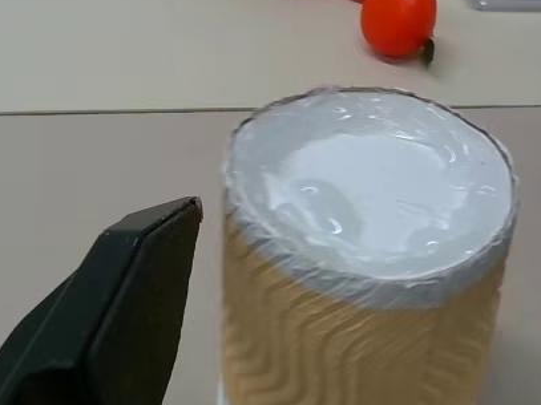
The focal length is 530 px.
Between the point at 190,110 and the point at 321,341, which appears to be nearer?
the point at 321,341

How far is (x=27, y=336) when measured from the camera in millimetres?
65

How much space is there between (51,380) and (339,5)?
0.327m

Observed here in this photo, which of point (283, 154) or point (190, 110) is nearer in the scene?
point (283, 154)

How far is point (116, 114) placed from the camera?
262mm

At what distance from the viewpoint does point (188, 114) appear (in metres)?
0.258

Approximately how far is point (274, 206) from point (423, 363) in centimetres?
3.8

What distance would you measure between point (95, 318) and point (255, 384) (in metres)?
0.052

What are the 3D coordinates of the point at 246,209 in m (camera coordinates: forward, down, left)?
(0.089, 0.001, 0.004)

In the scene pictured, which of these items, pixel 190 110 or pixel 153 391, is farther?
pixel 190 110

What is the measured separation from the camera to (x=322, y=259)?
3.18 inches

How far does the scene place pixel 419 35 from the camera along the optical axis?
0.271 meters

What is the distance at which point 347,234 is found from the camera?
0.278ft

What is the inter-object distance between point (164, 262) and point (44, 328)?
0.080 ft

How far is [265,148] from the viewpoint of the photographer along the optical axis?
102 millimetres

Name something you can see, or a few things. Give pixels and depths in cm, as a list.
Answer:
- lone cup (366, 276): 7.9 cm

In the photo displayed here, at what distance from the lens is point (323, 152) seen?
10.1 centimetres

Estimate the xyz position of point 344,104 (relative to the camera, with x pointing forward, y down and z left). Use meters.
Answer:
(0.110, -0.021, -0.016)
